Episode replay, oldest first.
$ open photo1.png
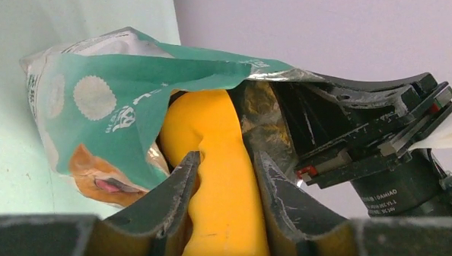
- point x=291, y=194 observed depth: 9.7 centimeters
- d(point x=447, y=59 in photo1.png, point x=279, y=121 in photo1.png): 65.5 centimeters
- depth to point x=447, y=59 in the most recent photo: 70.2 centimeters
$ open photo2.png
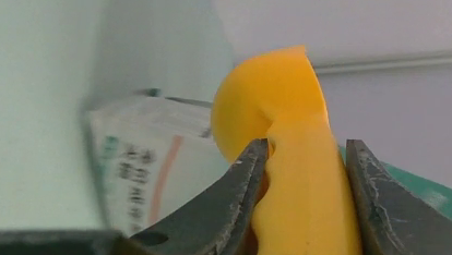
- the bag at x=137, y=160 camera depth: 48.2 centimeters
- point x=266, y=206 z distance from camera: 10.8 centimeters
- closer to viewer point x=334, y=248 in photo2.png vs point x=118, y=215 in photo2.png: point x=334, y=248 in photo2.png
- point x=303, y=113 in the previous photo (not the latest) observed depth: 25.2 centimeters
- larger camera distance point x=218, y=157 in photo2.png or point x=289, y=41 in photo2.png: point x=289, y=41 in photo2.png
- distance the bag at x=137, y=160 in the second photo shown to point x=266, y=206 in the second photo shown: 38.6 centimeters
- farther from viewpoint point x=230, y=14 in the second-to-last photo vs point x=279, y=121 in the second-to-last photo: point x=230, y=14 in the second-to-last photo
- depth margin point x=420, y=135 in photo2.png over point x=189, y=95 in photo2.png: 17.4 centimeters
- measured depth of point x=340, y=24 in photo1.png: 78.7 centimeters
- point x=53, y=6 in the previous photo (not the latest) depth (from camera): 49.9 centimeters
